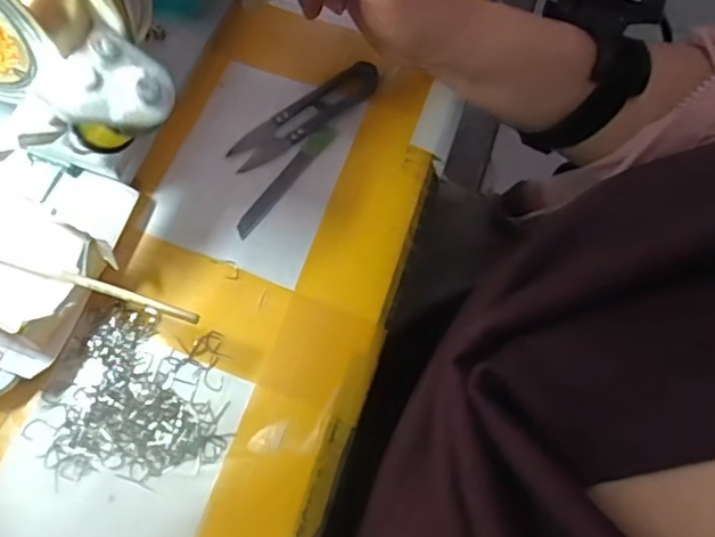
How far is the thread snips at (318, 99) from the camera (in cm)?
36.8
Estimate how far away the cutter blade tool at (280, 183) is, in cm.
34.9
